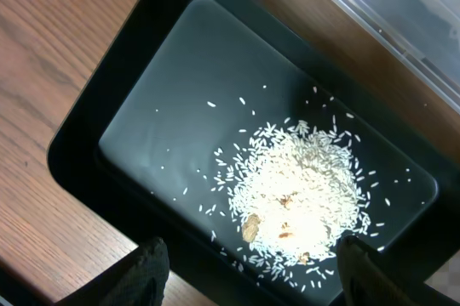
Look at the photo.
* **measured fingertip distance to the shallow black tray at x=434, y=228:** 18.6 cm.
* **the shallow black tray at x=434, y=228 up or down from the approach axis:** Down.
